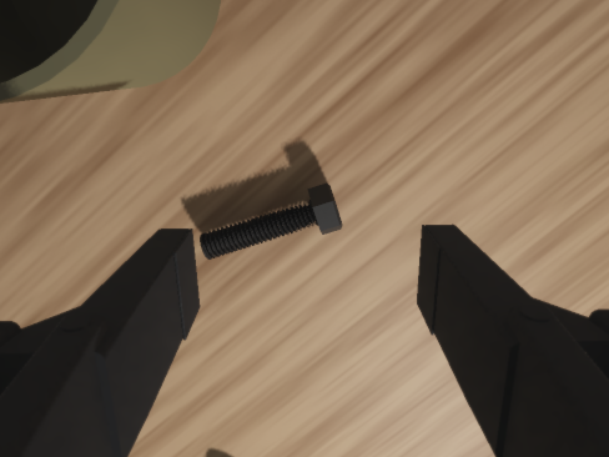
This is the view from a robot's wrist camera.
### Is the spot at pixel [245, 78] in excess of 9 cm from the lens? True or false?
true

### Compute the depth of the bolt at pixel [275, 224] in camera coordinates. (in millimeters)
Its depth is about 185 mm.

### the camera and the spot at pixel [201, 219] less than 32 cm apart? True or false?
true

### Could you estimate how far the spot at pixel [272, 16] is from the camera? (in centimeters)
Looks like 16.9 cm.

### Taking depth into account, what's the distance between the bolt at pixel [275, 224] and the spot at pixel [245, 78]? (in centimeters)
Just about 6.1 cm.

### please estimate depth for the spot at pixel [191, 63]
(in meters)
Somewhere near 0.174 m.

